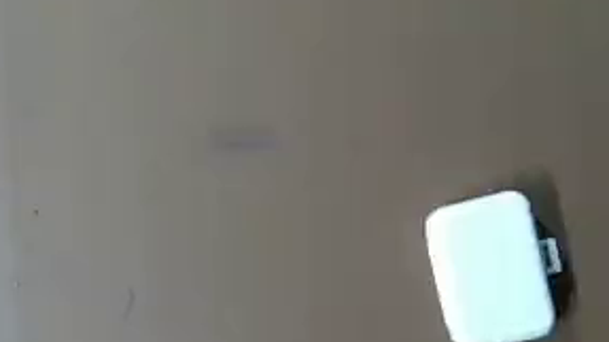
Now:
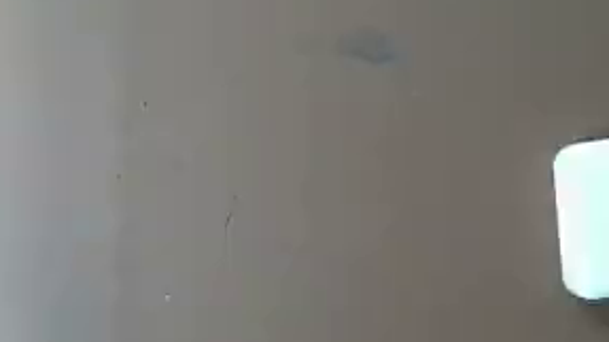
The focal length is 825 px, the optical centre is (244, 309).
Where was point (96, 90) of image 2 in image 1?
out of view
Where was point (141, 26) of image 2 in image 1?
[25, 144]
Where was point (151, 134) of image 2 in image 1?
[45, 242]
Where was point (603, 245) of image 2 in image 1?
[481, 299]
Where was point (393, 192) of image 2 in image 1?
[279, 271]
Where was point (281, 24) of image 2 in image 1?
[155, 129]
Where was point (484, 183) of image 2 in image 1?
[363, 254]
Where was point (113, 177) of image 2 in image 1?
[13, 286]
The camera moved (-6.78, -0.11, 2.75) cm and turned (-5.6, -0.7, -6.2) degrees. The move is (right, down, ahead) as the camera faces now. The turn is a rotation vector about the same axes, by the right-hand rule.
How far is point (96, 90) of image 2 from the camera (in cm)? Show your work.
In image 1: out of view, so can't triangulate
Estimated depth ≈ 58.8 cm
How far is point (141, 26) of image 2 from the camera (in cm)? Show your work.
In image 1: (25, 144)
Lens distortion: small
Without the rotation = (25, 144) rotated by (5.6, 0.7, 6.2) degrees = (54, 36)
Disparity in x = 54 − 141 = -87 px
Pixels from centre = 54 − 244 = -190 px
Depth = (focal length × move right − pixels from centre × move ahead) / disparity = (825 × (-6.78) − (-190) × 2.75) / (-87) = (-5593.5 − (-522.5)) / (-87) = -5071 / (-87) = 58.3 cm
